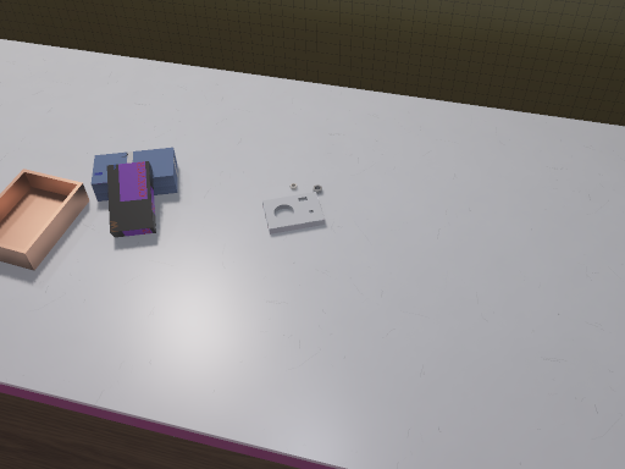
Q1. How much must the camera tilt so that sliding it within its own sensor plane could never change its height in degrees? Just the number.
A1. 42

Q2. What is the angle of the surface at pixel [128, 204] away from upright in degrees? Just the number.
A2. 65

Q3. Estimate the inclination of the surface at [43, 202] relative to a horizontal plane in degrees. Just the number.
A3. 0

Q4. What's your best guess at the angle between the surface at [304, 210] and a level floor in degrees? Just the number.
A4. 1

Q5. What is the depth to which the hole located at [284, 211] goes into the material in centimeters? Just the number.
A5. 0.9

